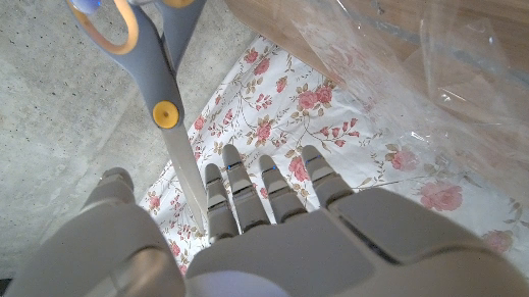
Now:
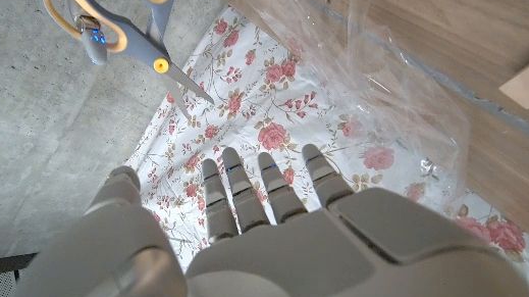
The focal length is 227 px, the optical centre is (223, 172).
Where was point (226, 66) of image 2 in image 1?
[256, 94]
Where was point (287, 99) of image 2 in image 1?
[323, 127]
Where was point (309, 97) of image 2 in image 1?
[348, 124]
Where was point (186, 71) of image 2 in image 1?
[214, 100]
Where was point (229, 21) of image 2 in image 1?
[260, 51]
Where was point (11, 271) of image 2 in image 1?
hidden
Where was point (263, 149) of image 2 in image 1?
[294, 179]
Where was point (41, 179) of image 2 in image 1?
[69, 200]
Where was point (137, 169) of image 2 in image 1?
[159, 195]
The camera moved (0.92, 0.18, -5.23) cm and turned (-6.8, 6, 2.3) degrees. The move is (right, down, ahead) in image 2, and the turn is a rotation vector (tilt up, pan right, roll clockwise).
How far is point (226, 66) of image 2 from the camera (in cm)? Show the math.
In image 1: (256, 94)
Lens distortion: small, but non-square pixels can throw off triangulation
Estimated depth ≈ 81.4 cm
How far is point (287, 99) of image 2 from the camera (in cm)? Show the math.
In image 1: (323, 127)
Lens distortion: small, but non-square pixels can throw off triangulation
Estimated depth ≈ 69.0 cm
